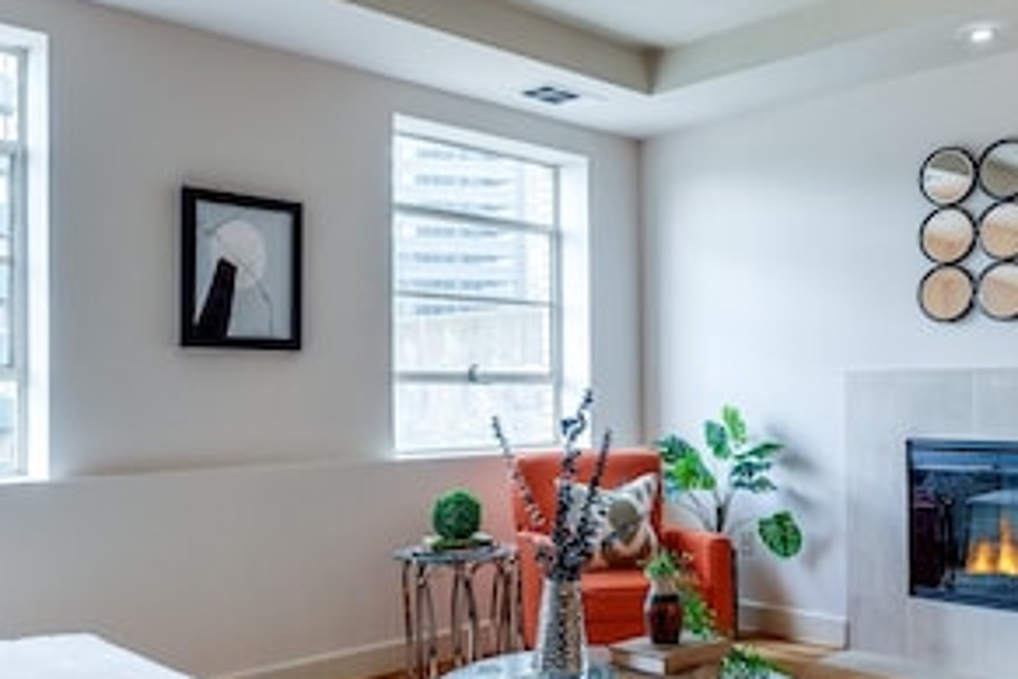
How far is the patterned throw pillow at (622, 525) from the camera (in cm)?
421.9
